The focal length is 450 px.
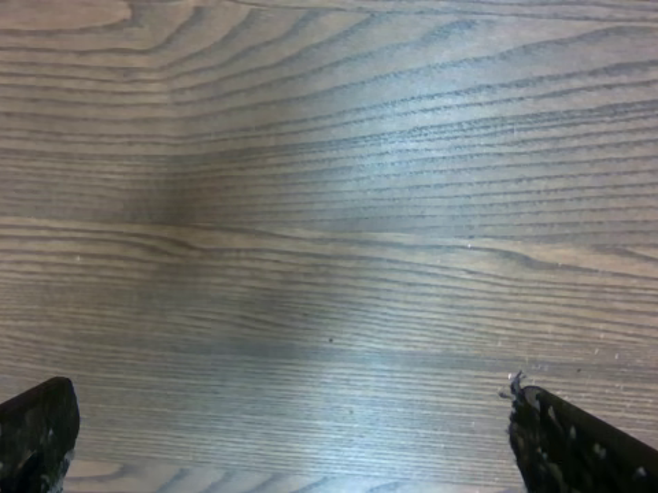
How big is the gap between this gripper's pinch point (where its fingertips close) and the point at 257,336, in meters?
0.183

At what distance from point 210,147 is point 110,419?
18.9 cm

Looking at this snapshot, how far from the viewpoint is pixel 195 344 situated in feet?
0.895

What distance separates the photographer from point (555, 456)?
84mm

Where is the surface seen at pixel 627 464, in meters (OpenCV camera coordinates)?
(0.043, 0.032, 0.067)

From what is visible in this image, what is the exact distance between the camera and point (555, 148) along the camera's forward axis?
0.258 metres

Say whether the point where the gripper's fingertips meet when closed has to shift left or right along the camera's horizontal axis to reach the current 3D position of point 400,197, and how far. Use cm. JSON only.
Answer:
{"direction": "right", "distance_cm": 4.8}

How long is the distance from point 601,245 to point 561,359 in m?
0.073

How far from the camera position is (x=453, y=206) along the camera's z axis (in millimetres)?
262

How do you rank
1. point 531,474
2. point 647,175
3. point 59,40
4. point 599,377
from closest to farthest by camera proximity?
point 531,474 < point 59,40 < point 647,175 < point 599,377

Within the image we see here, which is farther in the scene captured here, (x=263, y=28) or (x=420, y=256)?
(x=420, y=256)

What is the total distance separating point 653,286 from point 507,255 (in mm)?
89

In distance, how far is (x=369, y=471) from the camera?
293 millimetres

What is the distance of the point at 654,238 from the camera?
26.9 cm

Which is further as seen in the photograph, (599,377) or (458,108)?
(599,377)

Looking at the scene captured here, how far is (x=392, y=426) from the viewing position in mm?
287

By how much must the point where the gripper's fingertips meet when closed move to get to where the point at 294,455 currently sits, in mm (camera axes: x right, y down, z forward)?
(-16, 103, 195)

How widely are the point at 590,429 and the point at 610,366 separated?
0.249 meters

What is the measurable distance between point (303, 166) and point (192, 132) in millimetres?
66

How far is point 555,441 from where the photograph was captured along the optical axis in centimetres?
8.3

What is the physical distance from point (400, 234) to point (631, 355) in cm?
16.2

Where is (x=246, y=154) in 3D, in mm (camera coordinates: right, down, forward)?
(-48, -53, 253)

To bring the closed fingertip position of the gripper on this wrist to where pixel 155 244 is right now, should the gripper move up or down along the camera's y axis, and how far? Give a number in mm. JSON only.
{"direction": "up", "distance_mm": 35}

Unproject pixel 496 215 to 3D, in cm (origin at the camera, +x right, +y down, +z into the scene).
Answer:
(9.6, -1.8, 26.4)

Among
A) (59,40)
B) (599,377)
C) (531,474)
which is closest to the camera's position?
(531,474)

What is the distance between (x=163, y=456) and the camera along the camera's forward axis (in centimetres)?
28.7
